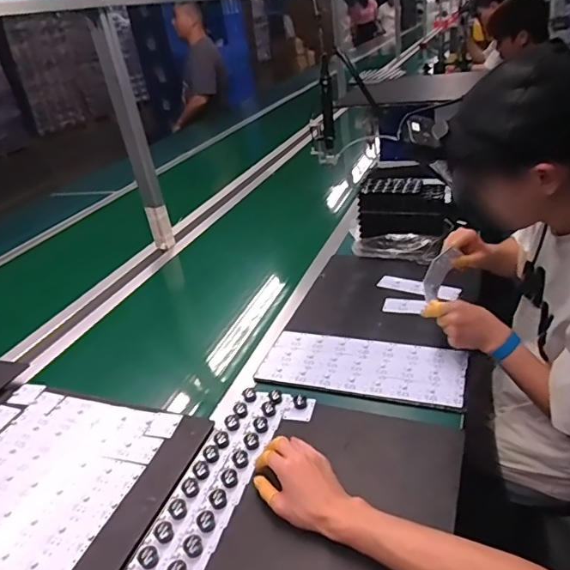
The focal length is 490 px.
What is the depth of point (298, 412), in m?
0.794
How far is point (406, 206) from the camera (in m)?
1.139
